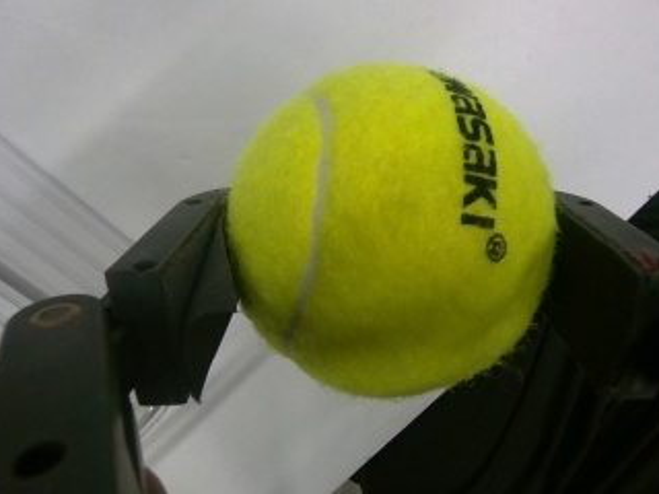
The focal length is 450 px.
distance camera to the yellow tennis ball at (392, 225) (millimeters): 59
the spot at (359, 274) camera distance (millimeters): 61
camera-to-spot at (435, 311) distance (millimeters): 63
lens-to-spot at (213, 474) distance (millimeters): 220
